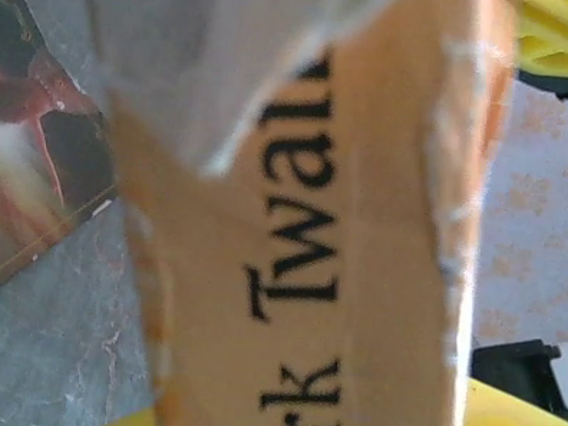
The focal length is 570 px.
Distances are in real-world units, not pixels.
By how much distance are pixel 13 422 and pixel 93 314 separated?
6.7 centimetres

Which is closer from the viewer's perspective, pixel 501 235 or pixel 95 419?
pixel 95 419

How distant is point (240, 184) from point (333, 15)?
0.59 inches

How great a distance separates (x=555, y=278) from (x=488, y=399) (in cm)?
64.3

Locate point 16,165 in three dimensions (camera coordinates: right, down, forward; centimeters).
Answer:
(-13.7, -2.5, 29.7)

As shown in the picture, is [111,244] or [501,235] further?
[501,235]

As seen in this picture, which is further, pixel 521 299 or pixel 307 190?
pixel 521 299

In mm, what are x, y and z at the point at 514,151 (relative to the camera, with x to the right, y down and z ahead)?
(255, -68, 607)

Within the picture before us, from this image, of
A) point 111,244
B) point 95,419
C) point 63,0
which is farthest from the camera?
point 63,0

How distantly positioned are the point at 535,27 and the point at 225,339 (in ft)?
0.322

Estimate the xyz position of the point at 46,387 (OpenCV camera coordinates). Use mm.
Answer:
(-107, 79, 267)

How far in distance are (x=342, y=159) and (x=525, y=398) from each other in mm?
366

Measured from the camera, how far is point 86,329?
29.8 centimetres

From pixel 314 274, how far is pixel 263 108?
0.014 metres

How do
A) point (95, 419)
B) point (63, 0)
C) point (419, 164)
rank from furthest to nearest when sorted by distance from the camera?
point (63, 0)
point (95, 419)
point (419, 164)

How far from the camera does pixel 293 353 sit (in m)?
0.049

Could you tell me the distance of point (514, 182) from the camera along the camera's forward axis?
0.623 meters

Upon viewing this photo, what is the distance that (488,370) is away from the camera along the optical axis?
37.0cm

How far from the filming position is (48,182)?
0.309 m

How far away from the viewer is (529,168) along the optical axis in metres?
0.606

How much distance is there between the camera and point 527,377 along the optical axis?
36.1 cm

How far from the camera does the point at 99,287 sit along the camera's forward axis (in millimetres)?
317

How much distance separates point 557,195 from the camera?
604 millimetres
